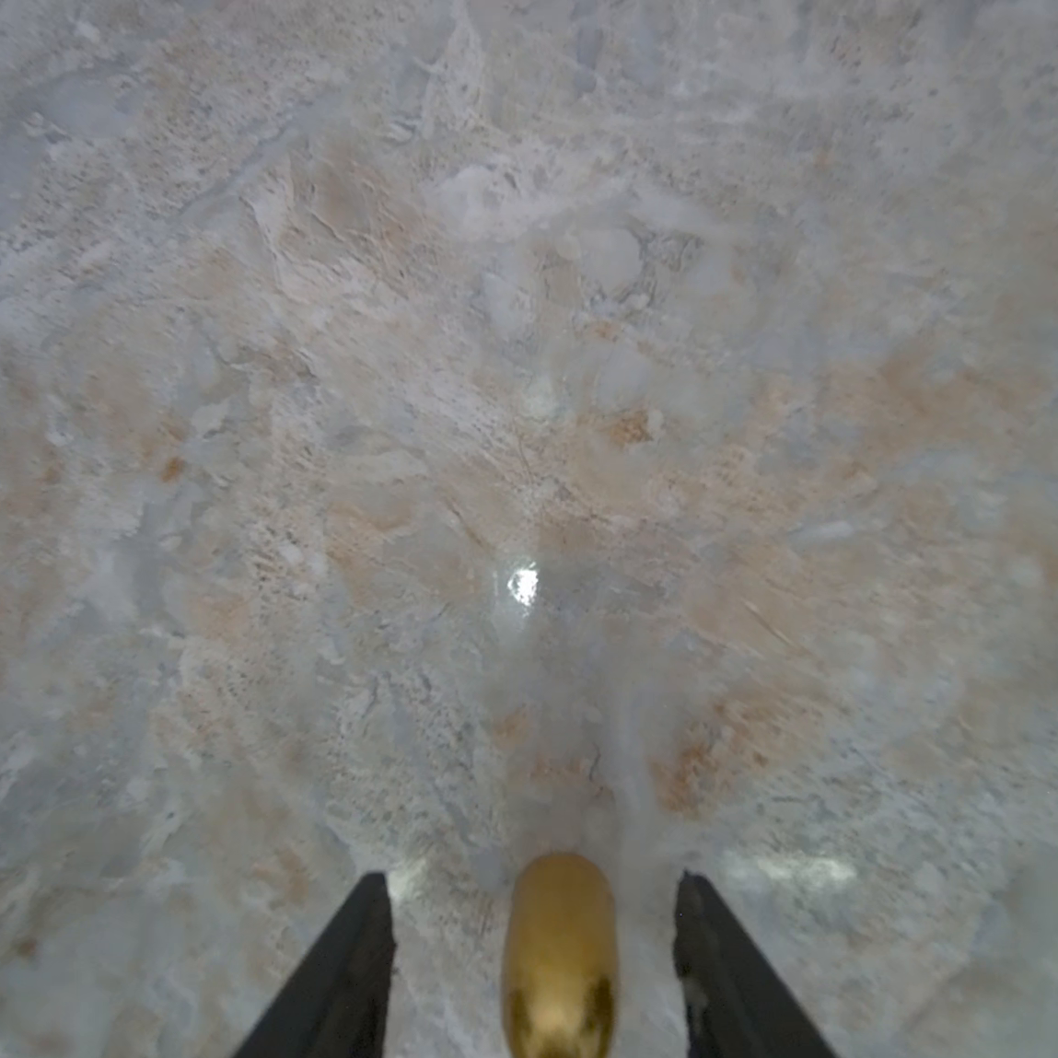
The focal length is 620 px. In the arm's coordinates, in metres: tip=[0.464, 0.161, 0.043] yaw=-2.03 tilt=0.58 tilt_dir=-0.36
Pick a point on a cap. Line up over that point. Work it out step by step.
Cap: at (560, 978)
Going straight down, the gripper lands at: (546, 906)
Error right in the image ≈ 0.002 m
Error up in the image ≈ -0.004 m
Image right, in the arm's axes = (cos(yaw), sin(yaw)) = (cos(-2.03), sin(-2.03)) = (-0.443, -0.896)
Image up, in the arm's axes = (-sin(yaw), cos(yaw)) = (0.896, -0.443)
Move = error right × image right + error up × image up = 0.002 × (-0.443, -0.896) + (-0.004) × (0.896, -0.443) = (-0.004, 0.000) m
Target = tip + move = (0.464, 0.161) + (-0.004, 0.000) = (0.460, 0.161) m
Distance to move = √((-0.004)² + 0.000²) = 0.004 m
Lined up already (within 0.02 m)? 0.004 < 0.02, so yes
